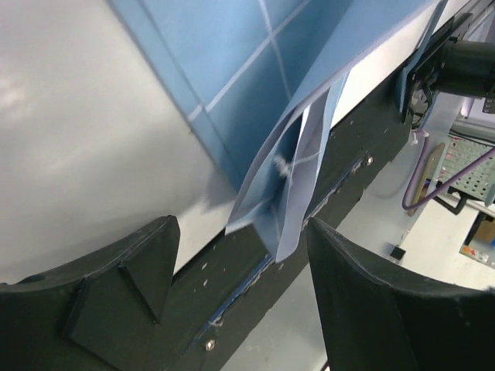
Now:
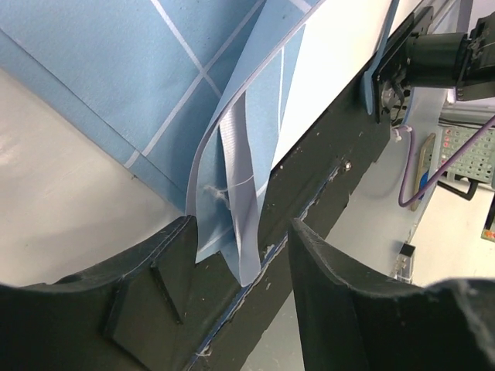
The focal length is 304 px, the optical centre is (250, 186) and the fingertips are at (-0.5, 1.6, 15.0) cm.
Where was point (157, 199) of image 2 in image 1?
[206, 164]
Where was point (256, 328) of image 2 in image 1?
[262, 306]
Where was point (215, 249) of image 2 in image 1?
[248, 221]
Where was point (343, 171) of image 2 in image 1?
[365, 164]
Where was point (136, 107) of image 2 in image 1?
[208, 59]
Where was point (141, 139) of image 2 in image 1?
[207, 93]
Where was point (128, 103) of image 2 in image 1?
[202, 53]
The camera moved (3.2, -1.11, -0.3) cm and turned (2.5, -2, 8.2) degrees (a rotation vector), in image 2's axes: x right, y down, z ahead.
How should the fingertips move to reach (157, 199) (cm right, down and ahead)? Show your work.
Match in image 1: (206, 164)
Lens distortion: small
Corrected for the turn = (206, 164) rotated by (-2.5, 2, -8.2) degrees = (215, 183)
Shift in x = 215 − 157 = 58 px
Pixels from centre = 215 − 250 = -35 px
Depth = (focal length × move right − pixels from centre × move ahead) ÷ shift = (304 × 3.2 − (-35) × (-0.3)) ÷ 58 = (972.8 − 10.5) ÷ 58 = 962.3 ÷ 58 = 16.6 cm
Right of the camera = (x − centre x) × depth ÷ focal length = (157 − 250) × 16.6 ÷ 304 = -5.1 cm
Down from the camera = (y − centre y) × depth ÷ focal length = (199 − 186) × 16.6 ÷ 304 = 0.7 cm
Offset = (right, down, depth) − fingertips = (-5.1, 0.7, 16.6) − (-0.5, 1.6, 15.0) = (-4.6, -0.9, 1.6) cm
Is that point where the fingertips would close? no
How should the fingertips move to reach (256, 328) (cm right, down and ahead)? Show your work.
Match in image 1: (262, 306)
Lens distortion: small
Corrected for the turn = (262, 306) rotated by (-2.5, 2, -8.2) degrees = (291, 318)
Shift in x = 291 − 256 = 35 px
Pixels from centre = 291 − 250 = 41 px
Depth = (focal length × move right − pixels from centre × move ahead) ÷ shift = (304 × 3.2 − 41 × (-0.3)) ÷ 35 = (972.8 − (-12.3)) ÷ 35 = 985.1 ÷ 35 = 28.1 cm
Right of the camera ≈ 0.5 cm
Down from the camera ≈ 13.4 cm
Offset = (right, down, depth) − fingertips = (0.5, 13.4, 28.1) − (-0.5, 1.6, 15.0) = (1.0, 11.8, 13.1) cm
Is that point where the fingertips would close? no
